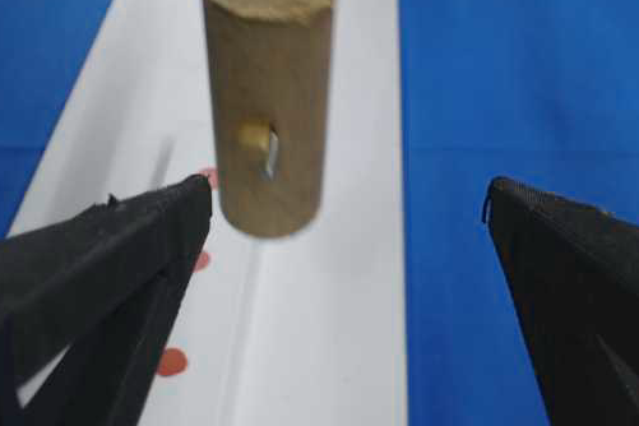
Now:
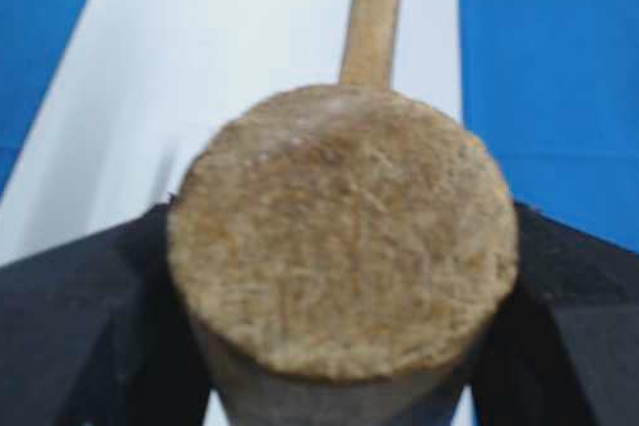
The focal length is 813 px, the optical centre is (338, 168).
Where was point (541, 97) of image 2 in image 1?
[463, 104]
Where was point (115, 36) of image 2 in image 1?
[120, 62]
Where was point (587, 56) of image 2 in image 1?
[500, 75]
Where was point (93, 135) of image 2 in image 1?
[105, 135]
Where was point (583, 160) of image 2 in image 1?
[495, 148]
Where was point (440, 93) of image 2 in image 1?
[383, 102]
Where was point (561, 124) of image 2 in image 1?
[479, 123]
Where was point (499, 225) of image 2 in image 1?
moved
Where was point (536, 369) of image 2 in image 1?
on the gripper
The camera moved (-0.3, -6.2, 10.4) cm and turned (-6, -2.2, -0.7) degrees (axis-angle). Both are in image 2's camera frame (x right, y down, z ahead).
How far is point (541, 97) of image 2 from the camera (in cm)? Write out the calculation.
Match in image 1: (463, 104)
Lens distortion: small
Corrected for the turn = (463, 104) rotated by (6, 2.2, 0.7) degrees = (498, 18)
Shift in y = 18 - 97 = -79 px
Pixels from centre = 18 - 168 = -150 px
Depth = (focal length * move down - pixels from centre * move ahead) / shift = (813 * (-6.2) - (-150) * 10.4) / (-79) = (-5040.6 - (-1560)) / (-79) = -3480.6 / (-79) = 44.1 cm
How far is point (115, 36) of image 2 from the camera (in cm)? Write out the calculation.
Match in image 1: (120, 62)
Lens distortion: small
Corrected for the turn = (120, 62) rotated by (6, 2.2, 0.7) degrees = (151, -27)
Shift in y = -27 - 36 = -63 px
Pixels from centre = -27 - 168 = -195 px
Depth = (focal length * move down - pixels from centre * move ahead) / shift = (813 * (-6.2) - (-195) * 10.4) / (-63) = (-5040.6 - (-2028)) / (-63) = -3012.6 / (-63) = 47.8 cm
